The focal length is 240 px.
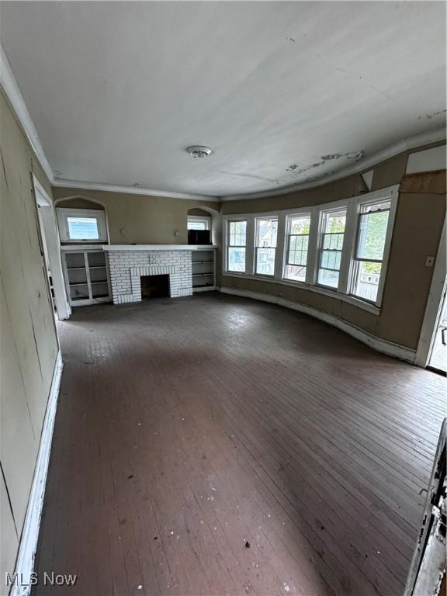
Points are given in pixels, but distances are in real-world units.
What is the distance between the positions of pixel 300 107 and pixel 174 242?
16.5ft

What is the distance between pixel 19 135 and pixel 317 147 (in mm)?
3313

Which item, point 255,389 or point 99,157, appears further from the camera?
point 99,157

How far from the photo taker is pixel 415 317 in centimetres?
312

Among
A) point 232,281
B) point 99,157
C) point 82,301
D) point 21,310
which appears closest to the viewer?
point 21,310

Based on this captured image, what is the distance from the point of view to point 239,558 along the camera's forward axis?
1.23 metres

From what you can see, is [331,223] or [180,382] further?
[331,223]

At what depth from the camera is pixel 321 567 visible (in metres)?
1.20

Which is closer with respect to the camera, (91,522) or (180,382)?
(91,522)

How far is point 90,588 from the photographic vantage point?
3.65 ft

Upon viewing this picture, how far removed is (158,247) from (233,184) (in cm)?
248

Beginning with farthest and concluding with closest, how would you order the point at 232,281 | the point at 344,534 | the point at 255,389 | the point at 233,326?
the point at 232,281 > the point at 233,326 > the point at 255,389 > the point at 344,534

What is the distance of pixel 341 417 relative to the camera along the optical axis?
2.24m

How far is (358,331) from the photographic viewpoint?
398cm

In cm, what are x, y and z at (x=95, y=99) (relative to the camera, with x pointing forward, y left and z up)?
(219, 116, 179)

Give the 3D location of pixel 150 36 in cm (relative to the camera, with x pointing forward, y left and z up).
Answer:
(151, 46, 163)

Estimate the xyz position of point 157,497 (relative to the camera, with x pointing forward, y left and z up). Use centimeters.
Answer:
(152, 41, -126)

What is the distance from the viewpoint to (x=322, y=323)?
4.75 metres

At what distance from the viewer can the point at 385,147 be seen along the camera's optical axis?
3.21m

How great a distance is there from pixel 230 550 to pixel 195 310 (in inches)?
179

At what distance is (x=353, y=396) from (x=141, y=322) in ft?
12.5

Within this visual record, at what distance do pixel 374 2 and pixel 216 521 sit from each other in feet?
9.75

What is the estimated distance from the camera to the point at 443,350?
349 cm
